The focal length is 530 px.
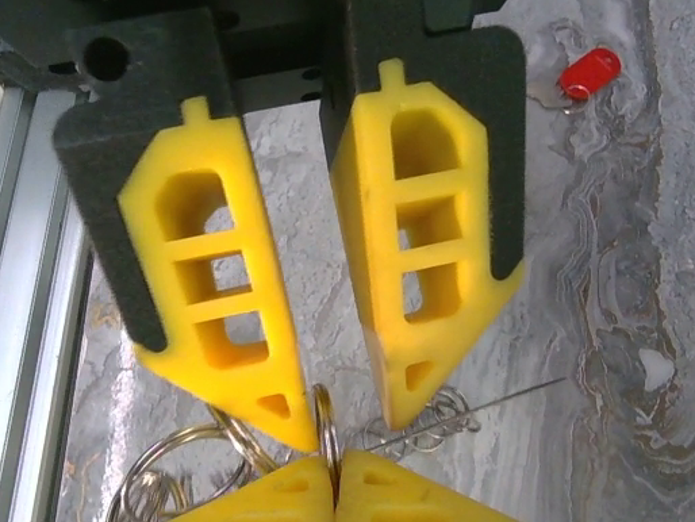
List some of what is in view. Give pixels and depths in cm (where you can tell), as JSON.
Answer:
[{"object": "red key", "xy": [587, 70], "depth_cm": 32.9}, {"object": "keyring", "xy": [325, 423]}]

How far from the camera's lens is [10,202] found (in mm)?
278

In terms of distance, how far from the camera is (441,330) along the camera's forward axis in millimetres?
92

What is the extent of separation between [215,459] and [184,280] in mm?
184

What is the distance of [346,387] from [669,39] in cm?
30.8

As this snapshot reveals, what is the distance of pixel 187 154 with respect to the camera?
7.7 centimetres

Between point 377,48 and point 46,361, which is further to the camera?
point 46,361

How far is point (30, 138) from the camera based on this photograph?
0.292 metres

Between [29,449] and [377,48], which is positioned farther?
[29,449]

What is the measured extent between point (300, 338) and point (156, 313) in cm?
18.4

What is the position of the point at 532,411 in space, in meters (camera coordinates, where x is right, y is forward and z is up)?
(0.091, 0.261, -0.075)

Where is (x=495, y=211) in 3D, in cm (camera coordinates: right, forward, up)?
(2.4, 8.7, 0.8)

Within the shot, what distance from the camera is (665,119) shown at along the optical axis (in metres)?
0.330

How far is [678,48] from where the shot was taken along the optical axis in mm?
350

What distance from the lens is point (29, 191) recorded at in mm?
281

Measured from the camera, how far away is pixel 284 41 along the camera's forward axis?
10.2 centimetres

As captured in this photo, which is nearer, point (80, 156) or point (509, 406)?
point (80, 156)
